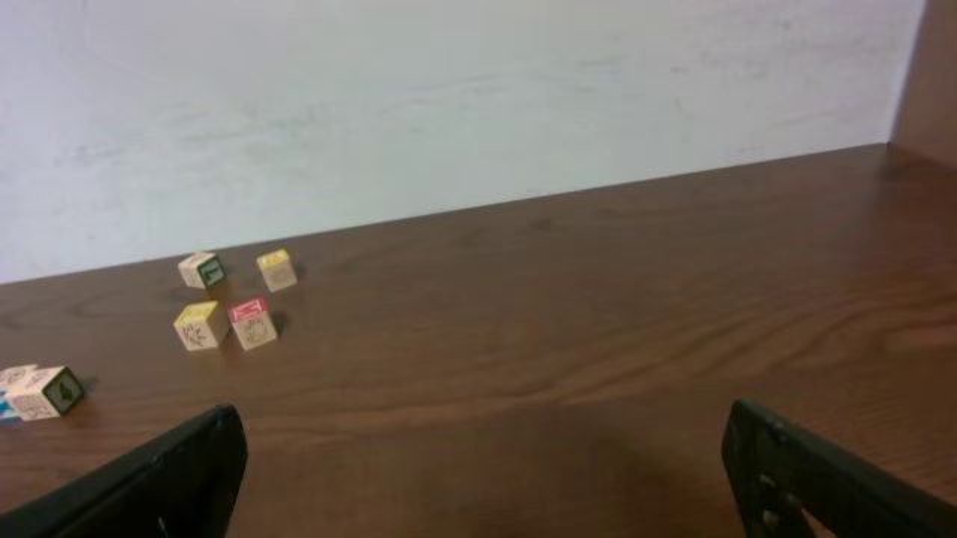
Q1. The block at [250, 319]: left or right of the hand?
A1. Left

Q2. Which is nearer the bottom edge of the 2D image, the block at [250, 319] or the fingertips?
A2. The fingertips

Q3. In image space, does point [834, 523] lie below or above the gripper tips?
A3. Below

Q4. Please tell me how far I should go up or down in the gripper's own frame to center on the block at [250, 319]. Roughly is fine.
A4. Down: 0.14 m

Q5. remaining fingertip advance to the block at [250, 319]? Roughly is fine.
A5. 0.28 m

